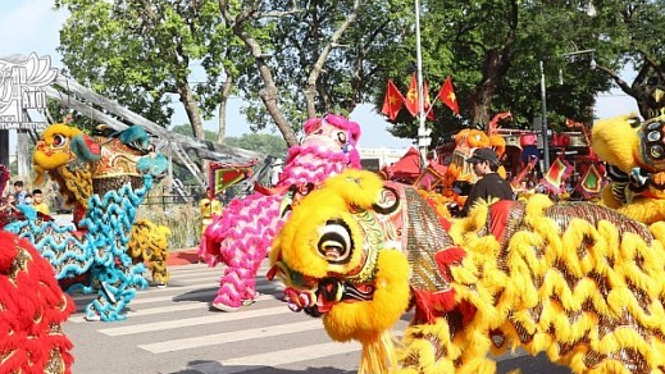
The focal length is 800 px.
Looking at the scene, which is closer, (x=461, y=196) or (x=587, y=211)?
(x=587, y=211)

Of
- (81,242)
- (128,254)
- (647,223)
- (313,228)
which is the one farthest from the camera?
(128,254)

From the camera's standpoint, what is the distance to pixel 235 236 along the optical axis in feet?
29.0

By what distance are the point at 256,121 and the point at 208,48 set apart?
21.3ft

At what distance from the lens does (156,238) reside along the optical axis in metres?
11.2

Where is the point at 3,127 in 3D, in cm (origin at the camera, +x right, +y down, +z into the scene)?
(-846, -153, 2006)

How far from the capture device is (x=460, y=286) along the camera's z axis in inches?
165

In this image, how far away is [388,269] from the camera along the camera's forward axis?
3.98m

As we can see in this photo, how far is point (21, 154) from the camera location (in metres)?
20.4

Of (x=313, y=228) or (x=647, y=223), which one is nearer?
(x=313, y=228)

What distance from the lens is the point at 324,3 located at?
30.5 meters

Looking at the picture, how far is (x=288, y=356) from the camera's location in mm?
6828

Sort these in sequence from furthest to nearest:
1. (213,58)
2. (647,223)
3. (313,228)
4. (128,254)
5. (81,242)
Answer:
(213,58), (128,254), (81,242), (647,223), (313,228)

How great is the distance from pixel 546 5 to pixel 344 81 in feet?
26.7

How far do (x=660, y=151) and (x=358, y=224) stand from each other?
6.60 ft

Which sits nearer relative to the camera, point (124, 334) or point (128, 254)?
point (124, 334)

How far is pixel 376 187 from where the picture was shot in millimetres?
4116

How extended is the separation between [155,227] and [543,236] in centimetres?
769

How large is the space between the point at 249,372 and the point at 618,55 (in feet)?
87.0

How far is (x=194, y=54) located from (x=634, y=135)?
23401mm

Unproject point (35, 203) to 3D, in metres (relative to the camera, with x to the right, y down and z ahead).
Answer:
(-4.68, 0.25, 12.35)

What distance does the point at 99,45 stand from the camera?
27.2 m

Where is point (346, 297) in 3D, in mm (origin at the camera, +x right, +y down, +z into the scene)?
(67, 554, 4051)
